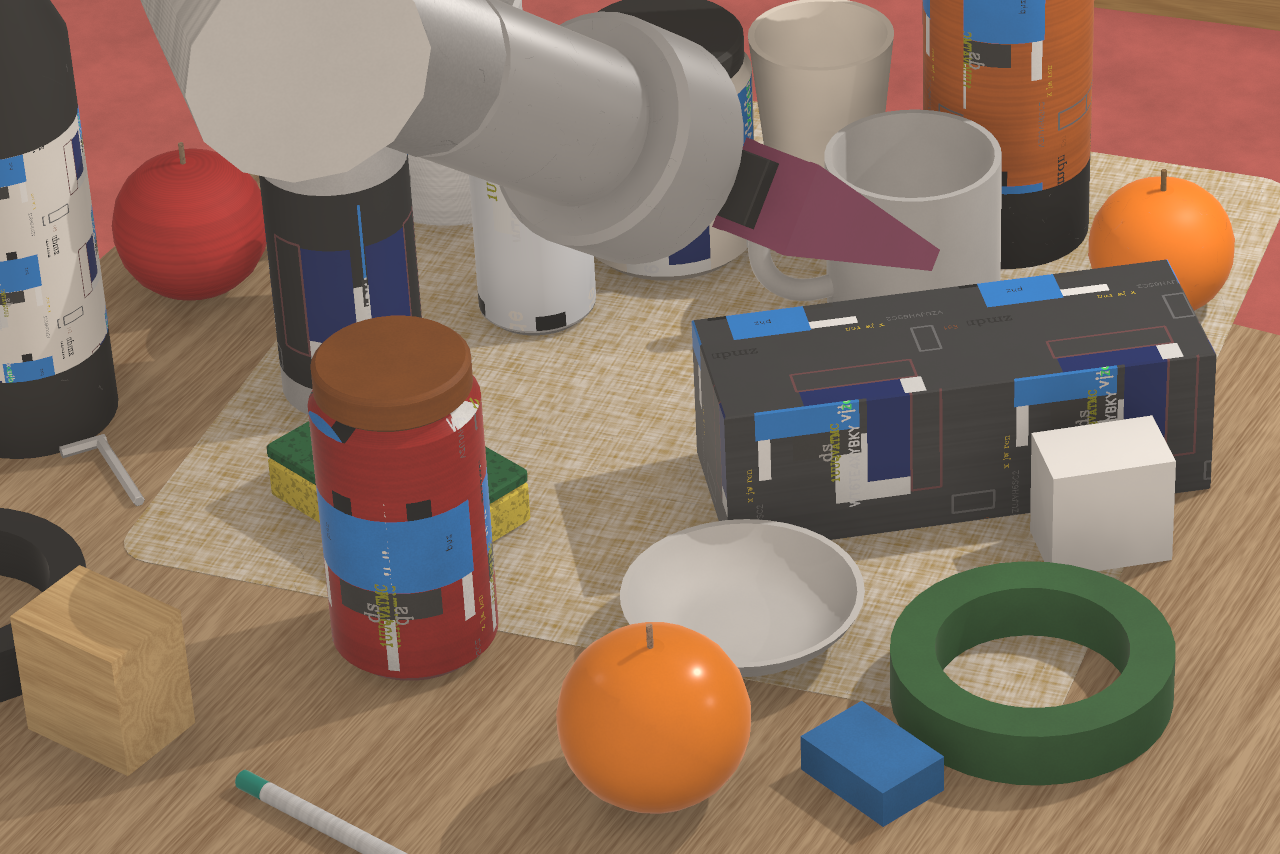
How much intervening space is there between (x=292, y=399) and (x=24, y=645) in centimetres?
24.2

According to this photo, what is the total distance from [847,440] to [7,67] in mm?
375

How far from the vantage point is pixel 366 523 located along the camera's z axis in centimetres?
161.2

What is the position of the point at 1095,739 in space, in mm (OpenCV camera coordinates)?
(173, 119, 1584)

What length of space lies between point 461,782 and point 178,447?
267 mm

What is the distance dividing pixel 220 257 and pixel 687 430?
232 millimetres

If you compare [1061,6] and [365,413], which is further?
[1061,6]

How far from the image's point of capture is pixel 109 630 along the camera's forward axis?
1605 mm

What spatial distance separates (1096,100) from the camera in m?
3.251

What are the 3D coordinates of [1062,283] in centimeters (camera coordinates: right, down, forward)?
(17.8, -6.0, 175.3)

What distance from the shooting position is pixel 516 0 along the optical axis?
6.274 feet

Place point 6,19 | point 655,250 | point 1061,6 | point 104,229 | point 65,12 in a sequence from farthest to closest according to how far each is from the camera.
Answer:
point 65,12, point 104,229, point 1061,6, point 6,19, point 655,250

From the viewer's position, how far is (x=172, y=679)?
162.4 cm

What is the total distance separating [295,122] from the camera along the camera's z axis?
1094 mm

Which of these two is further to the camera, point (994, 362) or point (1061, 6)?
point (1061, 6)

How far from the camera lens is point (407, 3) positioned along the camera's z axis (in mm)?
1084

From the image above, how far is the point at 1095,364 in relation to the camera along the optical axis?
170.2cm
